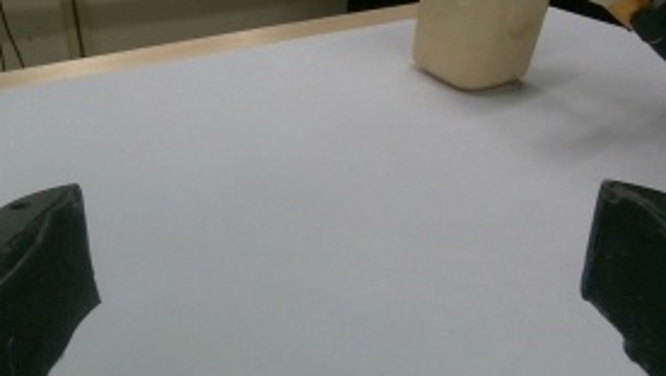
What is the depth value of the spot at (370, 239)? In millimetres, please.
~274 mm
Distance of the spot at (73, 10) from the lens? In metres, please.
~1.354 m
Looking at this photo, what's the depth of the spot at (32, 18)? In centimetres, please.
~128.5 cm
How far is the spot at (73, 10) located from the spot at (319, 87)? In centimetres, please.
~122.9 cm
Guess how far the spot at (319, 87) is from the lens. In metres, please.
~0.426 m
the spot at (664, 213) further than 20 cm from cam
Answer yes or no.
no
